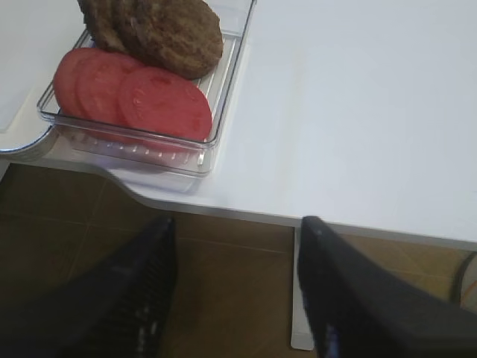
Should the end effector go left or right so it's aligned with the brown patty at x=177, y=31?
Left
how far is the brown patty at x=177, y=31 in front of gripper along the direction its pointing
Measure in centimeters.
24.7 cm
